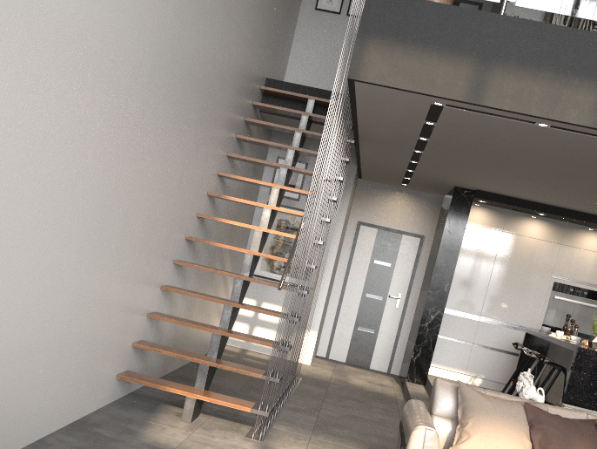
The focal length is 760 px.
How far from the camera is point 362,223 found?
11228mm

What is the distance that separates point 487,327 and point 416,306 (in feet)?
4.50

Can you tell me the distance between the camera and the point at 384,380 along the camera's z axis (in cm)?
1017

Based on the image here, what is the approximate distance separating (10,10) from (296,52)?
7.29 m

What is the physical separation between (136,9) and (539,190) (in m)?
5.43

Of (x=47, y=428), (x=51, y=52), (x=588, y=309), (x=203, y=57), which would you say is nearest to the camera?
(x=51, y=52)

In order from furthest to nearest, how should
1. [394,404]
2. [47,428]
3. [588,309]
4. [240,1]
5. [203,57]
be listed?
[588,309] > [394,404] > [240,1] > [203,57] > [47,428]

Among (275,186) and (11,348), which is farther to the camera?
(275,186)

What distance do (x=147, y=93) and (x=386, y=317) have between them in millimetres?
6843

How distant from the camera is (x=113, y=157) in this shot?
183 inches

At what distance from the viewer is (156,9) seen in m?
4.90

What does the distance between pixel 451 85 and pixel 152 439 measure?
3123mm

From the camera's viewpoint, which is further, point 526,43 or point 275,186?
point 275,186

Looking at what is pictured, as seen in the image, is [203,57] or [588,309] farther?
[588,309]

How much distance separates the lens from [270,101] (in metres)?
8.97

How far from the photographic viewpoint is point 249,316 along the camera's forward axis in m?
10.1

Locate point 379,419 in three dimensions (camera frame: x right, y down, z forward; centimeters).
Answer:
(80, 190, 732)

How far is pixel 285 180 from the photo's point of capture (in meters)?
7.69

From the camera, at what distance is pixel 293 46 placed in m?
10.3

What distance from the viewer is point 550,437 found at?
4.50 meters

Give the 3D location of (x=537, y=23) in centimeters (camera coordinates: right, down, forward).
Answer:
(159, -131, 542)

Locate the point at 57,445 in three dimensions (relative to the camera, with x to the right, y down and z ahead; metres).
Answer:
(-1.41, 1.27, 4.24)

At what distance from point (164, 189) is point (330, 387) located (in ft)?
12.2
